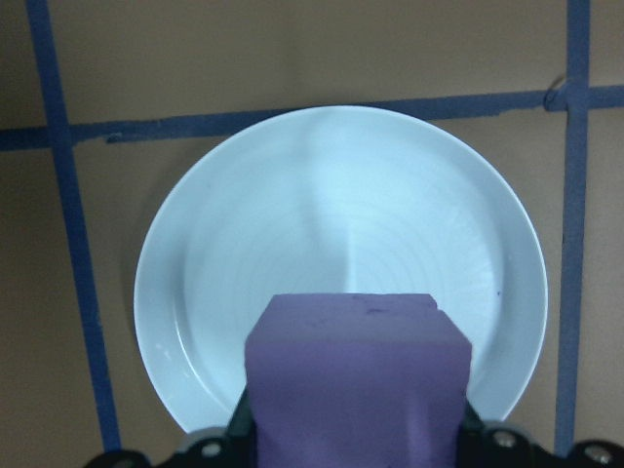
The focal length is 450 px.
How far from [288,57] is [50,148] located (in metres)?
0.119

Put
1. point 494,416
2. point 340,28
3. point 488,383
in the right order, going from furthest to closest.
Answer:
point 488,383 → point 340,28 → point 494,416

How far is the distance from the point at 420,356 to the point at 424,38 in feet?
0.484

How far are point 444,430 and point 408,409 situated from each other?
0.012 metres

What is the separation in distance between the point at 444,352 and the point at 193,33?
0.561 feet

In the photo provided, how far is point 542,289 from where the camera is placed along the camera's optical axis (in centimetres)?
20.6

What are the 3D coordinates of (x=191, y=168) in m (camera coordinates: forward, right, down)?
(0.201, -0.056, -0.029)

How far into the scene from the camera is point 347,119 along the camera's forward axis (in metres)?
0.196

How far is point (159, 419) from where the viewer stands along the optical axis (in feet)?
0.779

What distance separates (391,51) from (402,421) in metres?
0.155

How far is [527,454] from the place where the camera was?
0.105 meters

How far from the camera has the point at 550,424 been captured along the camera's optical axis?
237mm

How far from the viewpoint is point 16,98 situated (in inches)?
8.13

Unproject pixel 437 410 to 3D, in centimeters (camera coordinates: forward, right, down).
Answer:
(11.7, 3.1, 4.6)

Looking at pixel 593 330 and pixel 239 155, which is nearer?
pixel 239 155

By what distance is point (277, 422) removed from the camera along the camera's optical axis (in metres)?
0.119

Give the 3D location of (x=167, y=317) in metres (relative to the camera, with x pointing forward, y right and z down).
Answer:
(0.216, -0.071, 0.040)

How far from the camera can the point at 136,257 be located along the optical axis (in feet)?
0.723

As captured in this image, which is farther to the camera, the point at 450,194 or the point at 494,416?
the point at 450,194

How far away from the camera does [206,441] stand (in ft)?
0.373

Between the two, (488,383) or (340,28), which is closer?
(340,28)

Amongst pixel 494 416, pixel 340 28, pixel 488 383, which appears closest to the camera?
pixel 494 416

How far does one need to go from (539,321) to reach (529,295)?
0.041ft
